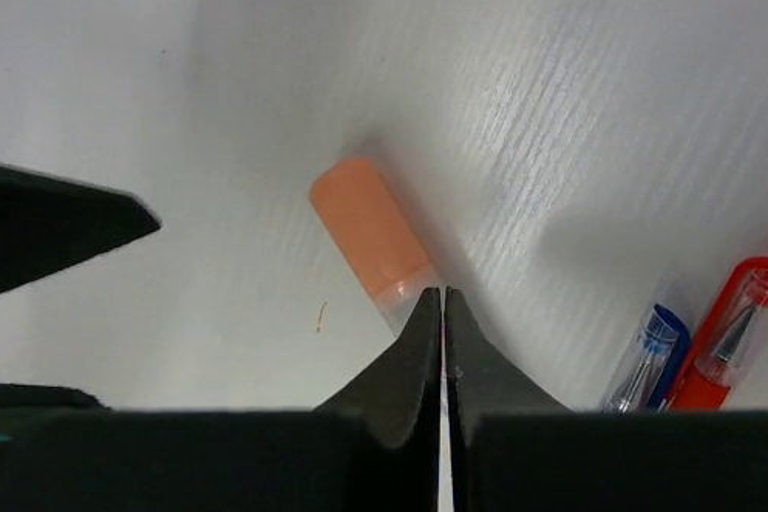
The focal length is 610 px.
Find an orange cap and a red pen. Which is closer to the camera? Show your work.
Orange cap: pixel (354, 204), depth: about 18.4 cm
Red pen: pixel (725, 342), depth: about 15.1 cm
Comparison: 15.1 < 18.4
Answer: red pen
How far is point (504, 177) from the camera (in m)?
0.175
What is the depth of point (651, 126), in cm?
15.4
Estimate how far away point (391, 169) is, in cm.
19.1
